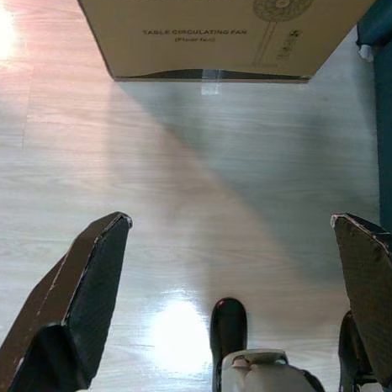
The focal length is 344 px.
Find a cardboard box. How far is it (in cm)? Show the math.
Pixel: (226, 30)
Opposite edges: (92, 34), (346, 34)
Span in the image = 346 - 92 = 254 px
Actual span: about 39.7 cm
Depth = focal length * actual span / span in the image = 344 * 39.7 / 254 = 53.8 cm
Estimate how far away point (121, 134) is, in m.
0.695
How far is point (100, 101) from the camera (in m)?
0.709
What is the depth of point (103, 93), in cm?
71.4
